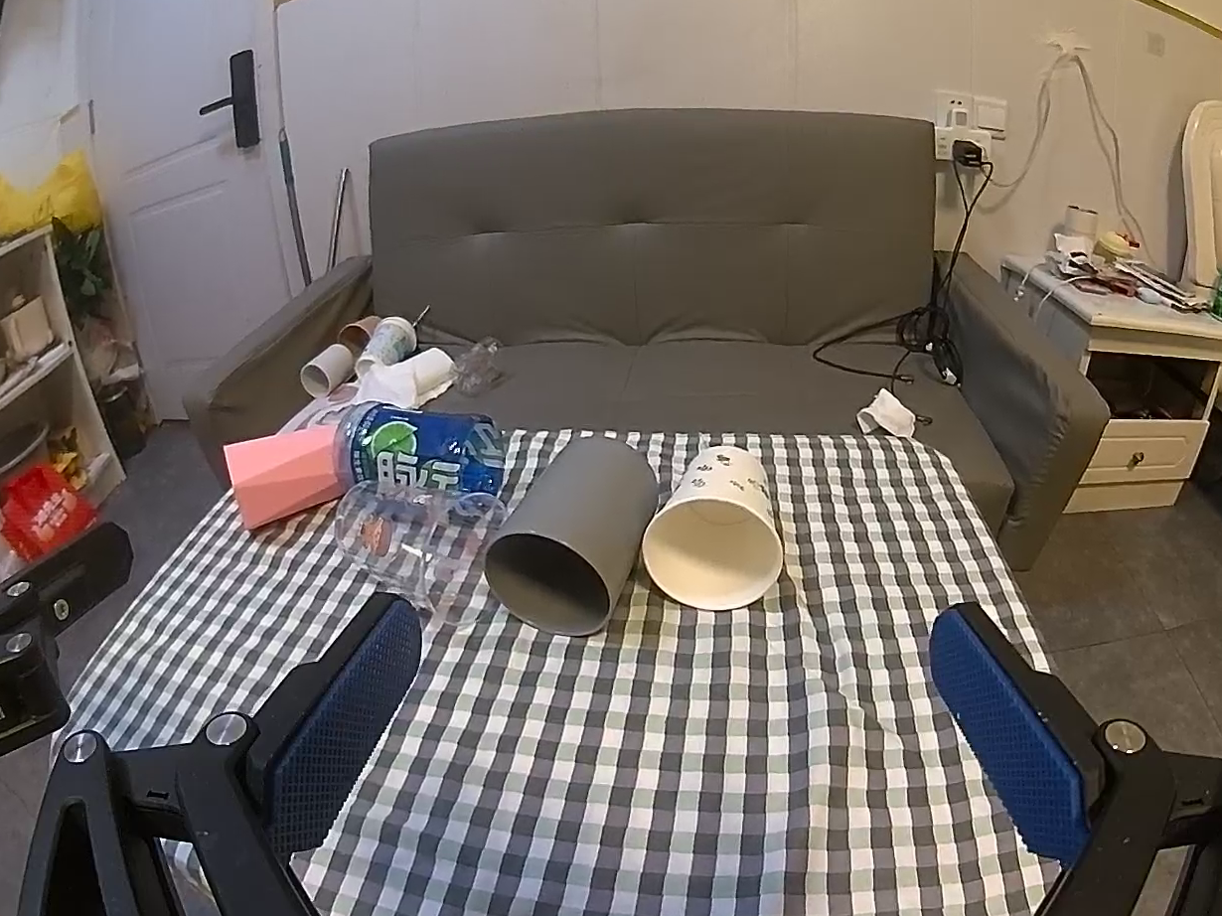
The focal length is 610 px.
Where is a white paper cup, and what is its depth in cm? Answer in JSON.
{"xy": [714, 552], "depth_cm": 31.7}
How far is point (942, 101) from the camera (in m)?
1.03
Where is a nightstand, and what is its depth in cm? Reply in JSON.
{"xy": [1150, 431], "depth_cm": 98.8}
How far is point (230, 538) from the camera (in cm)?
35.2
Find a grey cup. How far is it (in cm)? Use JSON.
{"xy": [598, 490], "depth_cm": 30.9}
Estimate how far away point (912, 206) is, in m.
1.04
